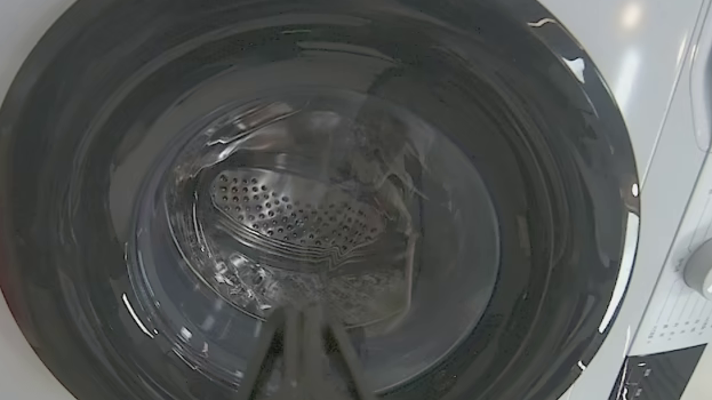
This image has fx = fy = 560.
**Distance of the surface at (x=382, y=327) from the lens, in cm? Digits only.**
55.8

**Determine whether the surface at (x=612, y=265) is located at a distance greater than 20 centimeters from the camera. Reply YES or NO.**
YES.

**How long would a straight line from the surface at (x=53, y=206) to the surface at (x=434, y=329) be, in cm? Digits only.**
35.6

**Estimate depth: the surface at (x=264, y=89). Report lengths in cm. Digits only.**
41.6

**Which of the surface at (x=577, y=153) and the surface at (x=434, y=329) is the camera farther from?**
surface at (x=434, y=329)

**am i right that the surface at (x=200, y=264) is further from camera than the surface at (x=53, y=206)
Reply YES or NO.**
YES.

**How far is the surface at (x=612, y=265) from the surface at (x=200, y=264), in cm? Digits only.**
35.4

